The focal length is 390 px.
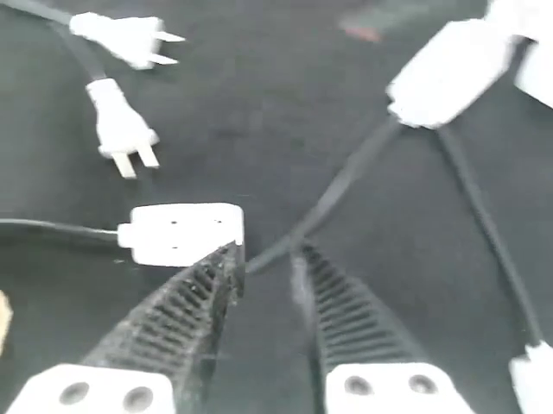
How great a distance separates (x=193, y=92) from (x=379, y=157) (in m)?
0.11

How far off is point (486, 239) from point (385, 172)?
0.07m

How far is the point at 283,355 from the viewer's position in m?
0.21

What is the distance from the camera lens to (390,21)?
0.22 metres

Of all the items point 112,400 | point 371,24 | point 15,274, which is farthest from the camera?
point 371,24

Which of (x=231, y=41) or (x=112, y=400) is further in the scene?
(x=231, y=41)

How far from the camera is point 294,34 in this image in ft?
0.70

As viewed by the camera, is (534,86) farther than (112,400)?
Yes

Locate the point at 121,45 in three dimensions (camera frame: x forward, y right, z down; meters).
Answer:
(0.205, -0.078, -0.081)

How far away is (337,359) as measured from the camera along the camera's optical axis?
3.32 inches

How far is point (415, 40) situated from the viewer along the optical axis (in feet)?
0.72

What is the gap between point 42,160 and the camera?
0.656 ft

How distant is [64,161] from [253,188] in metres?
0.10

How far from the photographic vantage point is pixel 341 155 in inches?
8.39

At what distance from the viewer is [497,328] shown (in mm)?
217

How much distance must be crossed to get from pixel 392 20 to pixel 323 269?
0.17 meters

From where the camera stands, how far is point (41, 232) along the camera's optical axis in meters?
0.20

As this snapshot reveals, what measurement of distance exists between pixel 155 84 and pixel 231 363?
0.494 ft

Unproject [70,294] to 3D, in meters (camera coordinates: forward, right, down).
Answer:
(0.199, -0.101, 0.047)

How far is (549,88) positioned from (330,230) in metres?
0.14

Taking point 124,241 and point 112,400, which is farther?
point 124,241

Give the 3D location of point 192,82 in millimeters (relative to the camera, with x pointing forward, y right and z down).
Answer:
(208, -42, -63)

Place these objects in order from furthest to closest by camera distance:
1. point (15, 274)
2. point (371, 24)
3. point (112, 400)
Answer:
point (371, 24), point (15, 274), point (112, 400)
